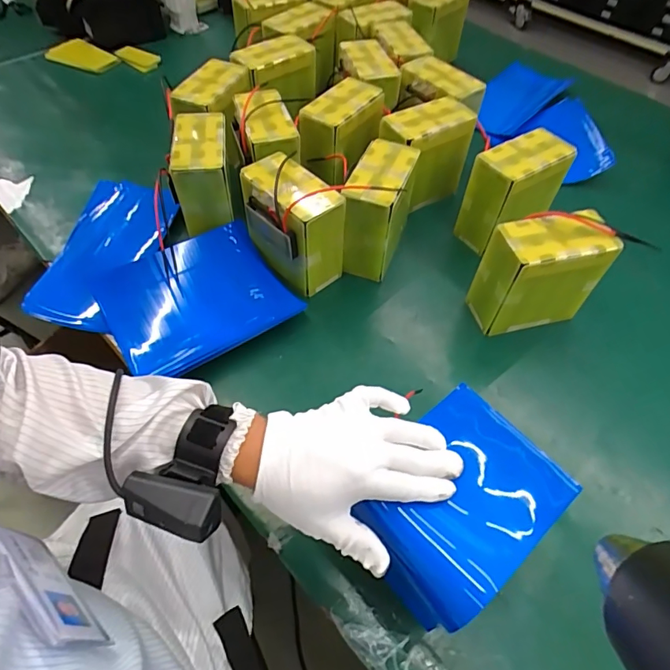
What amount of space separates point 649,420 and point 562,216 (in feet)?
0.907

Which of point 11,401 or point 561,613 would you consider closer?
point 11,401

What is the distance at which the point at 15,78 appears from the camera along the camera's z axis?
0.962m

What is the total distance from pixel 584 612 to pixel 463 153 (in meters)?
0.674

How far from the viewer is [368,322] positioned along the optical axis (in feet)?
2.144

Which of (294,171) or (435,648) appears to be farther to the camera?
(294,171)

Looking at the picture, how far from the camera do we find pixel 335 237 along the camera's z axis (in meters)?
0.620

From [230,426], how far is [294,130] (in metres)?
0.507

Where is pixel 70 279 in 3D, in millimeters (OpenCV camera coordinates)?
(-378, -79, 652)

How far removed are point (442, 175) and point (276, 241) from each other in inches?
13.98

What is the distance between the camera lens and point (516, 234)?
1.830 feet

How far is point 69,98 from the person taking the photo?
3.010 ft

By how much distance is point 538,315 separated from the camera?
637mm

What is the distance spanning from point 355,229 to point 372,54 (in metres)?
0.388

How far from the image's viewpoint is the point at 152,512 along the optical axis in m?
0.322

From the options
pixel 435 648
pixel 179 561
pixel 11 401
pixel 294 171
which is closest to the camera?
pixel 11 401

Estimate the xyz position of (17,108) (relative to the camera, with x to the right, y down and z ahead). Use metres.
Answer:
(-0.648, -0.462, 0.931)

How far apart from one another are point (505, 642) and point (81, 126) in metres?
1.045

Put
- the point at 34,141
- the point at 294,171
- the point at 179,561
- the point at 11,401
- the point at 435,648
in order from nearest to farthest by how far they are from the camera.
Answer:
the point at 11,401
the point at 435,648
the point at 179,561
the point at 294,171
the point at 34,141

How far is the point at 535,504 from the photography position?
1.191 ft

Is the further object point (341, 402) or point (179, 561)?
point (179, 561)

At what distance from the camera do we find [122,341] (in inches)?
24.44

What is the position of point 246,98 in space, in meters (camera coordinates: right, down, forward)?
(-0.138, -0.367, 0.710)
